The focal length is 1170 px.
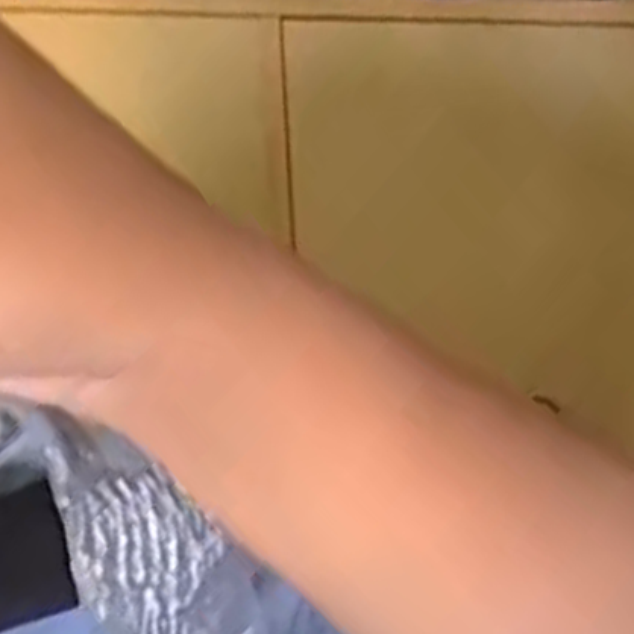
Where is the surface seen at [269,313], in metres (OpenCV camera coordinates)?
(-0.008, -0.001, 0.198)

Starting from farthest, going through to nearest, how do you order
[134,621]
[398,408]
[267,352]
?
[134,621]
[398,408]
[267,352]

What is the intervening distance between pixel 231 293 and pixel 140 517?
3.00 inches

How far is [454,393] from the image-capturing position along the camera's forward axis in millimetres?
224

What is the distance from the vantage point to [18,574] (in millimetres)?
236

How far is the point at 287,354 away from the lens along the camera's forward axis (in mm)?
203

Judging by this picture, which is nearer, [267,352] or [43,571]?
[267,352]

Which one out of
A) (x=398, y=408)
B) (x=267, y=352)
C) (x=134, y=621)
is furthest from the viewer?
(x=134, y=621)

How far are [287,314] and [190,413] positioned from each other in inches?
0.92

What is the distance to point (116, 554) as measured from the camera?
0.244 m

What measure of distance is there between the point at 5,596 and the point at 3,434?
0.106ft

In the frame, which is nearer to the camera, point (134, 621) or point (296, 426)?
point (296, 426)

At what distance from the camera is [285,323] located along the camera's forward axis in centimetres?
20.0

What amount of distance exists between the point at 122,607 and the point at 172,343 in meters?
0.082

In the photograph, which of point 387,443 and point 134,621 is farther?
point 134,621

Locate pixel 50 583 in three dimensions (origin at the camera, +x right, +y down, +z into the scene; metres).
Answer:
(-0.053, 0.054, 0.241)

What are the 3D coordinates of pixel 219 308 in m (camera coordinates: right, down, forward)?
(-0.016, -0.001, 0.193)

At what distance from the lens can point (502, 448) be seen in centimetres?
23.0

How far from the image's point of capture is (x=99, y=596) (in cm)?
24.3

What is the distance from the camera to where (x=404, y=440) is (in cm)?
22.3

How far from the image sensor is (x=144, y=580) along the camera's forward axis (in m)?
0.250
